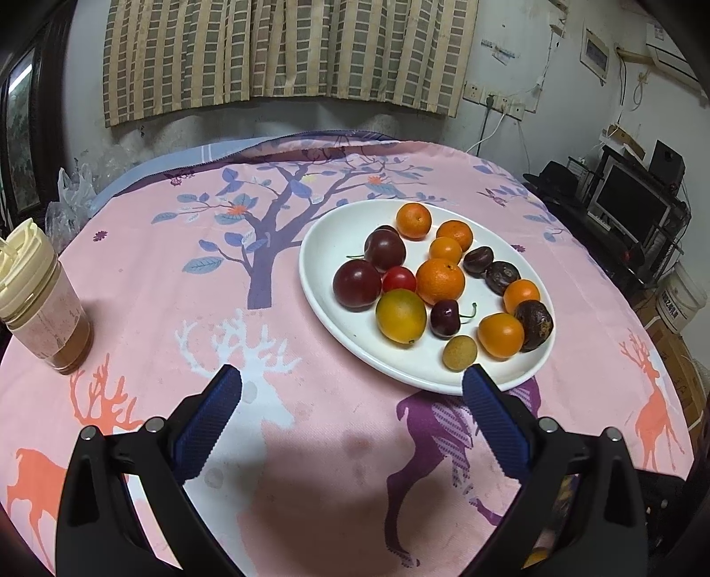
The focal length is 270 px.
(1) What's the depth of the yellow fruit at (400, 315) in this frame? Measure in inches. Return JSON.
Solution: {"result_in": 7.4}
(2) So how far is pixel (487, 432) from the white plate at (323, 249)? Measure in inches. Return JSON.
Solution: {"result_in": 8.4}
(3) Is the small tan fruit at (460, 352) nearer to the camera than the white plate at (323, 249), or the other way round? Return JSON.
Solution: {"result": "small tan fruit"}
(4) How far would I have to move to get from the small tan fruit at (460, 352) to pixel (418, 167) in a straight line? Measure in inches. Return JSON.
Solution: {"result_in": 19.0}
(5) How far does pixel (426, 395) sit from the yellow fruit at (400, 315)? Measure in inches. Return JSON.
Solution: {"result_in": 2.5}
